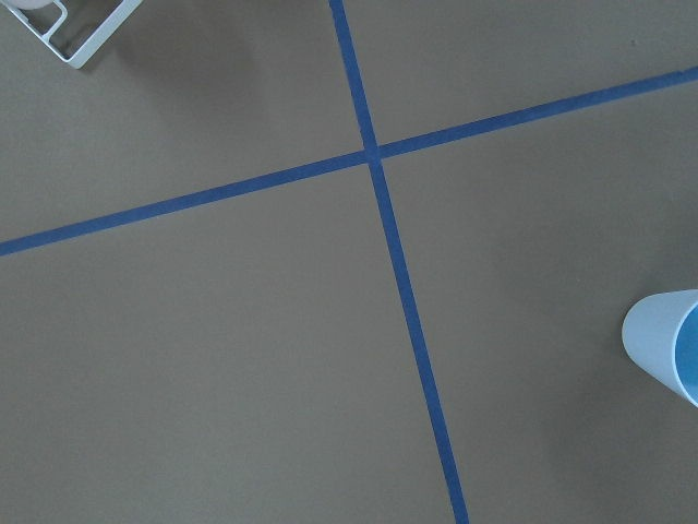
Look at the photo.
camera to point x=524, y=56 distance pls 375 mm
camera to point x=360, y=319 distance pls 383 mm
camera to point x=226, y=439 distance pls 389 mm
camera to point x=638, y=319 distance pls 348 mm
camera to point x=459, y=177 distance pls 378 mm
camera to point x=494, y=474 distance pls 379 mm
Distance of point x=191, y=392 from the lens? 390 mm
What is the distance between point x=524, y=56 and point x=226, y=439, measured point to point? 364 mm
